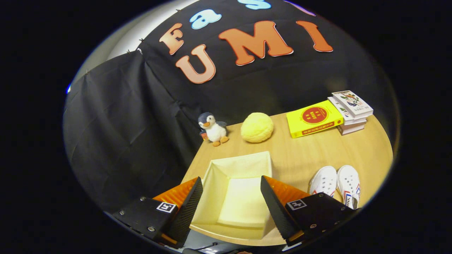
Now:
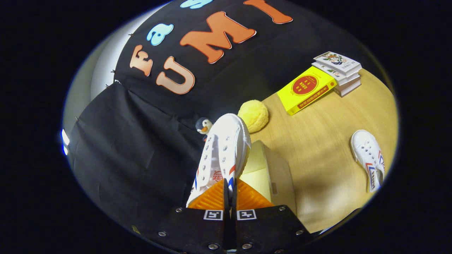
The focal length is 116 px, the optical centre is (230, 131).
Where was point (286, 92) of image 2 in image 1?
[295, 117]
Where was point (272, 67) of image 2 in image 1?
[291, 88]
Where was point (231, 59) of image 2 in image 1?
[257, 67]
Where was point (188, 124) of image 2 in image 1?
[188, 113]
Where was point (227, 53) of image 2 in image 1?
[257, 61]
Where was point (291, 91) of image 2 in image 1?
[300, 116]
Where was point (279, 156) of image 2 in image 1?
[274, 170]
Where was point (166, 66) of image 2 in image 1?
[193, 52]
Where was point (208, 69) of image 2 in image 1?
[232, 69]
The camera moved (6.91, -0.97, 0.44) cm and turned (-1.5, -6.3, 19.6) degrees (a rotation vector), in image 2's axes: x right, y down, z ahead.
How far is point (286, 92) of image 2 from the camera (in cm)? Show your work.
Match in image 1: (295, 117)
Lens distortion: too large to triangulate
Estimated depth ≈ 48.1 cm
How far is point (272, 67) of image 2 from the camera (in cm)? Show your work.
Match in image 1: (291, 88)
Lens distortion: too large to triangulate
Estimated depth ≈ 54.0 cm
